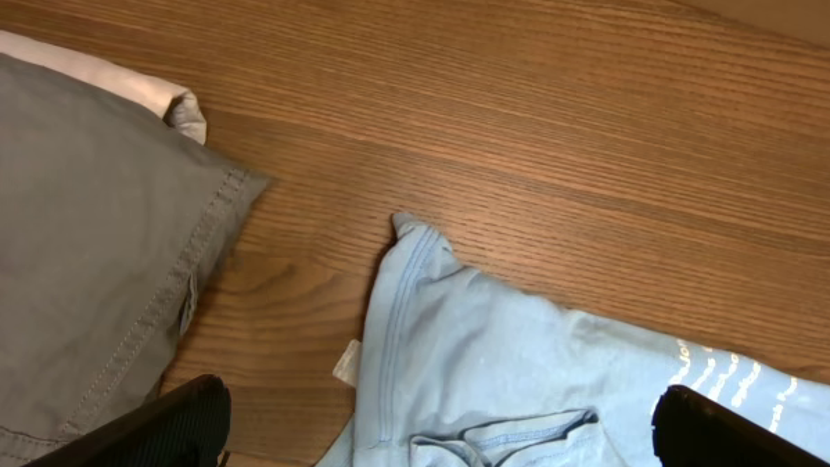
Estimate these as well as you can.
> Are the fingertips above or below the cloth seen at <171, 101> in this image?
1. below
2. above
1
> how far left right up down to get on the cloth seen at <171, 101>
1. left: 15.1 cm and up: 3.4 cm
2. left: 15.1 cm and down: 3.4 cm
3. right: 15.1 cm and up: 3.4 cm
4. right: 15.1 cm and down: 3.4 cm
1
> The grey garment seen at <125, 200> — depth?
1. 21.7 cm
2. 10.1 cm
1
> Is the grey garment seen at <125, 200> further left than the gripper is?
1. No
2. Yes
2
